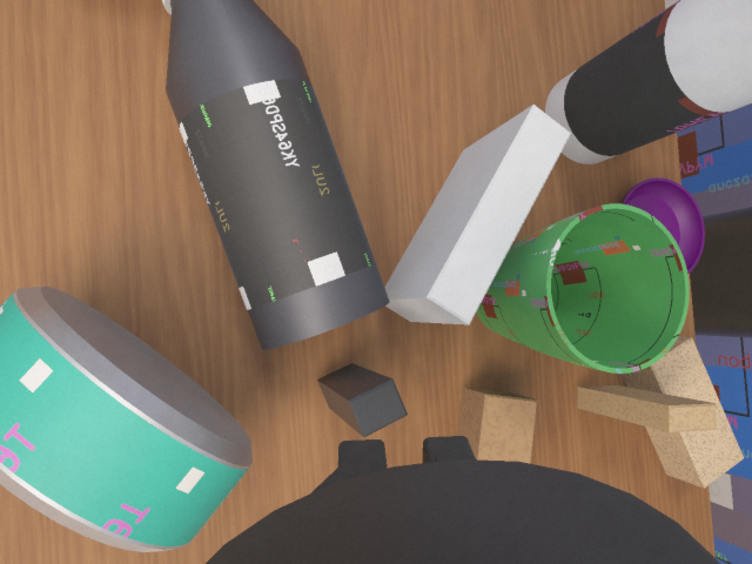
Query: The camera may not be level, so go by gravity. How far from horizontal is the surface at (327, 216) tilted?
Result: about 20 degrees
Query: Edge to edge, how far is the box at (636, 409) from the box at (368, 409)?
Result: about 10.3 cm
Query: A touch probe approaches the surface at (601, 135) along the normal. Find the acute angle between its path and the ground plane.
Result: about 0 degrees
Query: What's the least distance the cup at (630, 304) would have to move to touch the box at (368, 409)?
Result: about 5.2 cm
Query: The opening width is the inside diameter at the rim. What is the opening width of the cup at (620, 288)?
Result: about 5.3 cm
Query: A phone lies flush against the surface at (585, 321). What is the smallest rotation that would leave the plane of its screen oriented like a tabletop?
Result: about 81 degrees
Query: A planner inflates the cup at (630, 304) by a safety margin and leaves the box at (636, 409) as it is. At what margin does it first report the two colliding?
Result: about 2.8 cm
